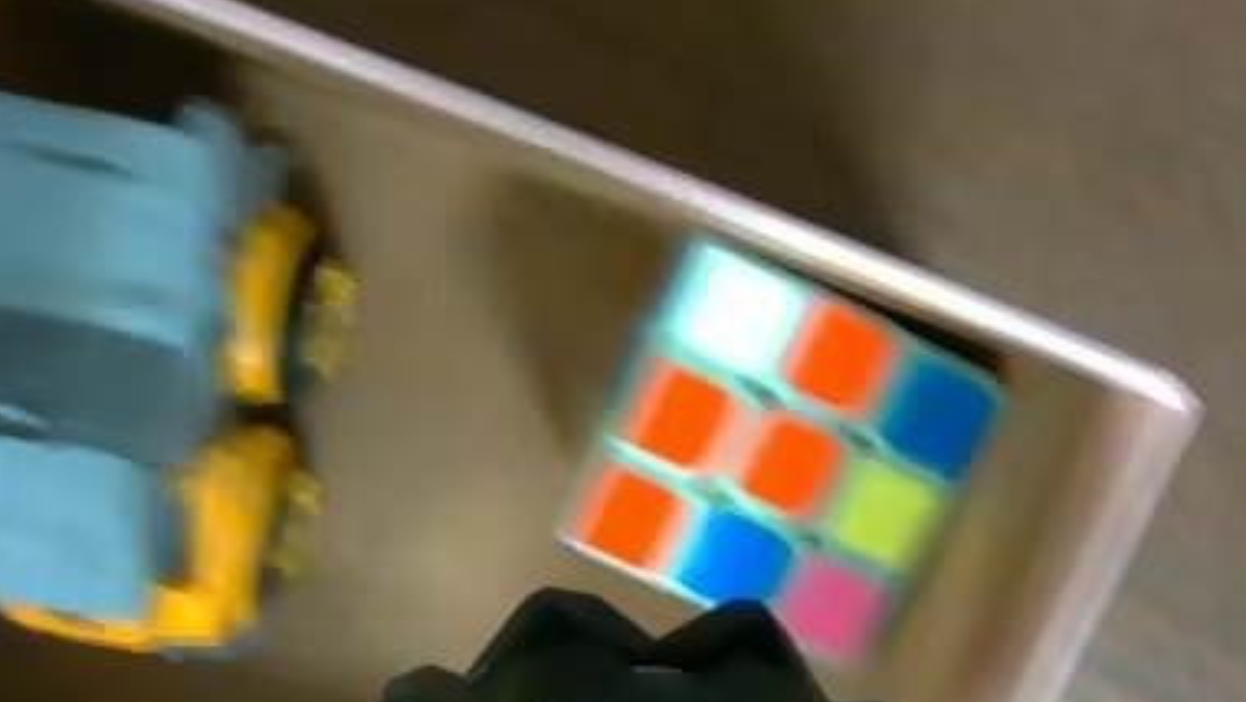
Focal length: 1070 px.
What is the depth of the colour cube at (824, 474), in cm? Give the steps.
Physical size ≈ 5.8 cm
Endpoints: (624, 385), (942, 526)
Apparent size = √((942 - 624)² + (526 - 385)²) = 348 px
Depth = focal length × physical size / apparent size = 1070 × 5.8 / 348 = 17.8 cm
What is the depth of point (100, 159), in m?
0.16
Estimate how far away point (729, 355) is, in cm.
17.5
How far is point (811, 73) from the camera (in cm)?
22.1
